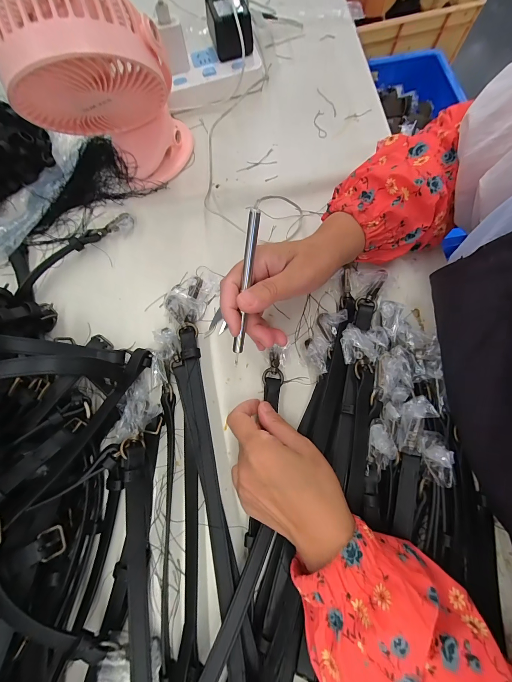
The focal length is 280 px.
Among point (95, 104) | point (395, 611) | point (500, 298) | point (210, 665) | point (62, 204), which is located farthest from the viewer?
point (62, 204)

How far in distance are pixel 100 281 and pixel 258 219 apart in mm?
228

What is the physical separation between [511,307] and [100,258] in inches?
16.04

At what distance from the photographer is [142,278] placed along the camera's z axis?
349mm

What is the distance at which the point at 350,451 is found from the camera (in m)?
0.27

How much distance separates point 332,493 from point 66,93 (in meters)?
0.41

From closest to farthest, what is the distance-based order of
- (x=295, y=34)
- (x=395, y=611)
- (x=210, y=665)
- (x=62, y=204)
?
1. (x=395, y=611)
2. (x=210, y=665)
3. (x=62, y=204)
4. (x=295, y=34)

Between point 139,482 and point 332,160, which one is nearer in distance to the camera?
point 139,482

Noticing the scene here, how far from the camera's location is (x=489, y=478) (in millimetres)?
213

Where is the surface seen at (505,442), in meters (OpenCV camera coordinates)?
(0.166, 0.068, 0.188)

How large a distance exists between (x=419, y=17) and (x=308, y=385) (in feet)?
3.92

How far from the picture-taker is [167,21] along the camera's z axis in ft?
1.09

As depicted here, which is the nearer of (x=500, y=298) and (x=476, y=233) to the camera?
(x=500, y=298)

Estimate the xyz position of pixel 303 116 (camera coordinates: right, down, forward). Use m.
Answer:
(0.066, -0.313, 0.393)

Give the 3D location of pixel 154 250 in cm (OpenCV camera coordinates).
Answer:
(-12.8, -11.4, 35.7)

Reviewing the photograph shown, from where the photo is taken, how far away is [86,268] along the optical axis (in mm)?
347

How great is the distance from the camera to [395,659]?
16.9 centimetres

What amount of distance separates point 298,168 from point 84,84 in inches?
9.24

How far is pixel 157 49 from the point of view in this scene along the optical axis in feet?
0.80

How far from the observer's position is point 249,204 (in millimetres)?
353

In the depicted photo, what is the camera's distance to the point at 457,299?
24.4cm

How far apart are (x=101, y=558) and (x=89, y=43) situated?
441mm

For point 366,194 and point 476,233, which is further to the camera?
point 366,194
